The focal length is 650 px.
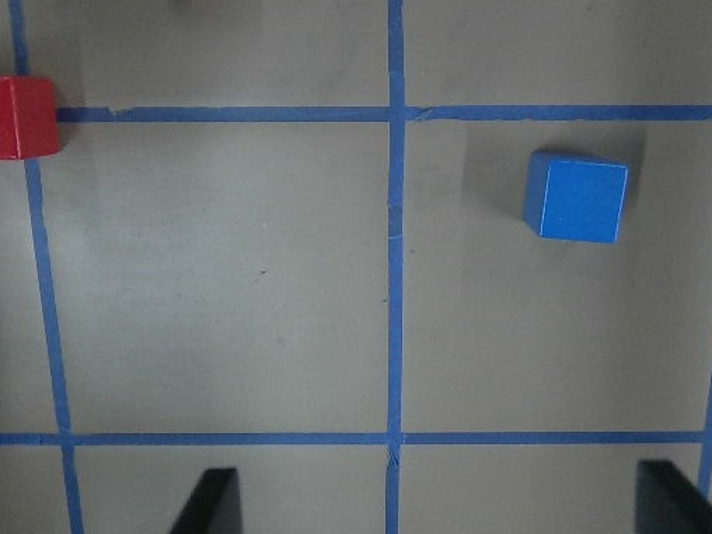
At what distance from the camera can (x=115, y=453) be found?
1.658ft

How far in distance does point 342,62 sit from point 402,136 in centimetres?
6.3

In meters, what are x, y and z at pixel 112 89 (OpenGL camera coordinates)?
(-0.161, 0.118, -0.435)

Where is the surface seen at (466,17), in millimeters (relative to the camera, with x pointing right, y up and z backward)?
(71, 161, -414)

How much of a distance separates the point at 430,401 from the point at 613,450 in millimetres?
144

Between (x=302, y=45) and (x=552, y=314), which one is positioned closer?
(x=302, y=45)

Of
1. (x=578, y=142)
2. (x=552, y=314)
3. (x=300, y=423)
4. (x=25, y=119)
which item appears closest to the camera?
(x=25, y=119)

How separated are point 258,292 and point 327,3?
7.92 inches

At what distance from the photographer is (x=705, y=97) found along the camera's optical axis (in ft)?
1.380

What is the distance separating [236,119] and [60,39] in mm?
123

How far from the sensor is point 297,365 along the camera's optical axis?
0.481 meters

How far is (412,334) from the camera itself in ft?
1.547

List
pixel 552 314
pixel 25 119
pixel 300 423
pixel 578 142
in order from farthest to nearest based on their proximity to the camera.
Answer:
pixel 300 423, pixel 552 314, pixel 578 142, pixel 25 119

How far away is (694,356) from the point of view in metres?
0.468

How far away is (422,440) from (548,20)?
311 mm

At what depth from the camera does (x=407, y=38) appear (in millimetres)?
419

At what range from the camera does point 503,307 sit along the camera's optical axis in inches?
18.26

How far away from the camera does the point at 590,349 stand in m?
0.469

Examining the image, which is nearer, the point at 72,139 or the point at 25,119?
the point at 25,119

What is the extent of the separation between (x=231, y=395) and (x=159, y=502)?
108 mm

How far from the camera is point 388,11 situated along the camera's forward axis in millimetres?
415

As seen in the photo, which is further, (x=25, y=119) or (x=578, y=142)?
(x=578, y=142)

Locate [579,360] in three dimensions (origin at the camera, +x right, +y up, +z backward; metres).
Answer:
(0.163, -0.069, -0.472)
